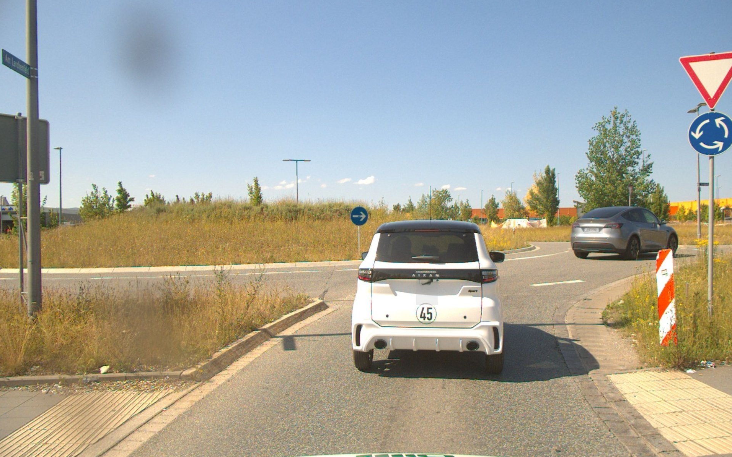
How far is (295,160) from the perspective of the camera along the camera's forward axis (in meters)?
55.9

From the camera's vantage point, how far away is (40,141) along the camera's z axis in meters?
7.38

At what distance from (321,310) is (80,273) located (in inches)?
408

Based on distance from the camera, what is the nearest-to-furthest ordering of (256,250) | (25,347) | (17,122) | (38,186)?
1. (25,347)
2. (38,186)
3. (17,122)
4. (256,250)

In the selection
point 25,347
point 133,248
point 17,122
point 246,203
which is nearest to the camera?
point 25,347

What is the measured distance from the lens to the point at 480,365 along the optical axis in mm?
6095

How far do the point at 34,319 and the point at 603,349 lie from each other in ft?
21.5

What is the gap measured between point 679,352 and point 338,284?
26.3 feet

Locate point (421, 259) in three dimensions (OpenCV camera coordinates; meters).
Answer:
(0.54, 0.29, 5.97)

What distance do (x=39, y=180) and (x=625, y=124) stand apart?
54882 mm

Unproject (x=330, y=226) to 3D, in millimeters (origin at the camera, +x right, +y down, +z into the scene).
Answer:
(-1363, -96, 24020)

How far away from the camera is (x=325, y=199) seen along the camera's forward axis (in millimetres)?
27147

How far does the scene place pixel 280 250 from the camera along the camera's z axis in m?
20.3

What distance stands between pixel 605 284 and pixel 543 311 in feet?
12.5

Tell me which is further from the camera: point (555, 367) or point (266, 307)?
point (266, 307)

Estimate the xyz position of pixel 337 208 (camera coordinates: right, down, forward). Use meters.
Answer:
(-1.24, -0.84, 26.73)

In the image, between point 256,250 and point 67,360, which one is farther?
point 256,250

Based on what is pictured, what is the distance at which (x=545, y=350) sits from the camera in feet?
23.3

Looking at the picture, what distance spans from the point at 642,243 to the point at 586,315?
11.7 m

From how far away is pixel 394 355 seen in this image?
21.0ft

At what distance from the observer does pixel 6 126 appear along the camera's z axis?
8.58m

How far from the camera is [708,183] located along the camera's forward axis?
3275 cm

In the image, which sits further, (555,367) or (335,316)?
(335,316)
